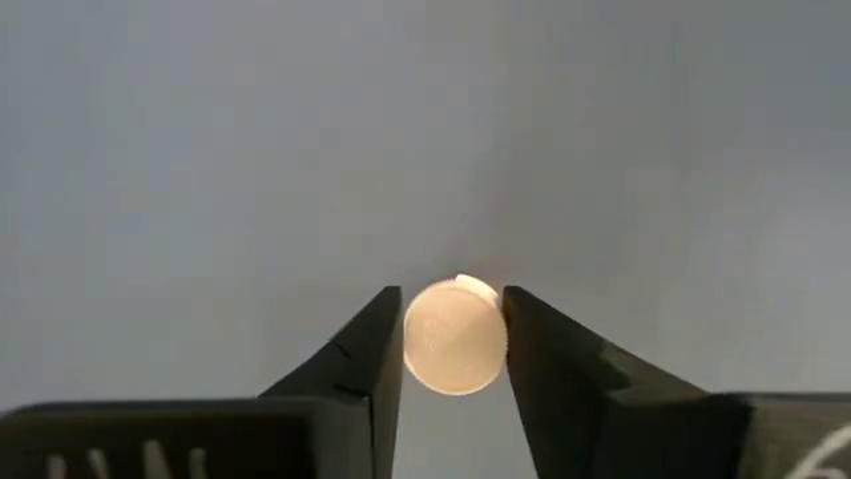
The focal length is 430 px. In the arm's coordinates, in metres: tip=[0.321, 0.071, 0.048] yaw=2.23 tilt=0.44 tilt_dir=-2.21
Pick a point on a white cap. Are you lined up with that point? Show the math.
White cap: at (456, 333)
Spot straight below the gripper: (464, 310)
Gap right in the picture ≈ -0.002 m
Gap up in the picture ≈ -0.004 m
Picture right, in the arm's axes = (cos(yaw), sin(yaw)) = (cos(2.23), sin(2.23)) = (-0.612, 0.790)
Picture up, in the arm's axes = (-sin(yaw), cos(yaw)) = (-0.790, -0.612)
Move = gap right * picture right + gap up * picture up = -0.002 * (-0.612, 0.790) + (-0.004) * (-0.790, -0.612) = (0.004, 0.001) m
Target = tip + move = (0.321, 0.071) + (0.004, 0.001) = (0.325, 0.072) m
Distance to move = sqrt(0.004^2 + 0.001^2) = 0.004 m
Lined up (within 0.02 m)? 0.004 < 0.02, so yes
